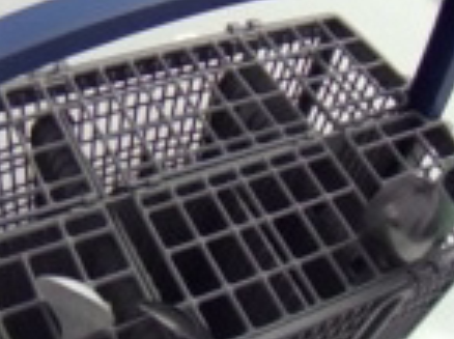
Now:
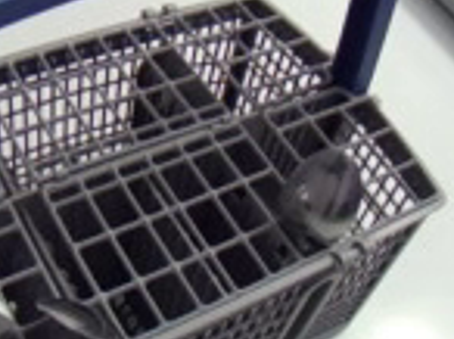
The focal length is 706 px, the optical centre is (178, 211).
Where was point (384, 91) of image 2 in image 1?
out of view
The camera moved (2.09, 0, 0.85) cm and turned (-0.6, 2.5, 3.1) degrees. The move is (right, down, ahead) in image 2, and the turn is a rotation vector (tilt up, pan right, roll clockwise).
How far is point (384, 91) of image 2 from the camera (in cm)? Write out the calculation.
In image 1: out of view, so can't triangulate
Depth ≈ 49.9 cm
